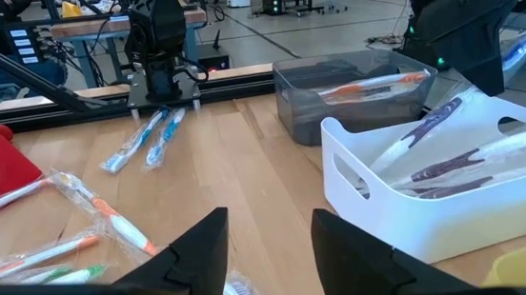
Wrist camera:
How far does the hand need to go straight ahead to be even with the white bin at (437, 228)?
0.096 m.

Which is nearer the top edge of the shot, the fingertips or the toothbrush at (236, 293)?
The fingertips.

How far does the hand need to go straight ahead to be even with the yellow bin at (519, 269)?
0.055 m.

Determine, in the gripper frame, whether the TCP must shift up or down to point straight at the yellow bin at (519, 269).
Down.

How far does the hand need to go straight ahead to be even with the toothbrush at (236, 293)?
0.092 m.

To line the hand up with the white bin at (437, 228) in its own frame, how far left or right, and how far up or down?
0.128 m to the right / 0.061 m down.

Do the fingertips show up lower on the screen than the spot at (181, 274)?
No.

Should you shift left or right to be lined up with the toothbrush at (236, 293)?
Left.

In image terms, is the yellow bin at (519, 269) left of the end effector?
No.

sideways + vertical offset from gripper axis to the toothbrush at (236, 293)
0.016 m to the left / 0.116 m down.

